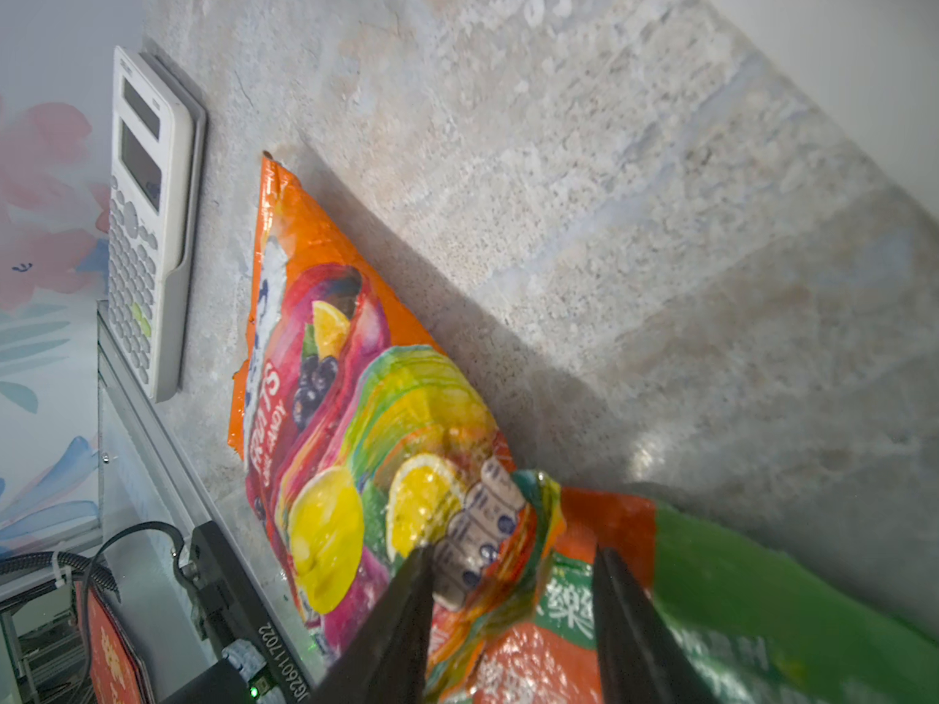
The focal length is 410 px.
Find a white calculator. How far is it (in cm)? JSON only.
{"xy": [158, 117], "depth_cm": 18.8}
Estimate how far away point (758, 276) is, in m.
0.08
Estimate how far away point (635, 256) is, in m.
0.09
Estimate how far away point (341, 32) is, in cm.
13.4
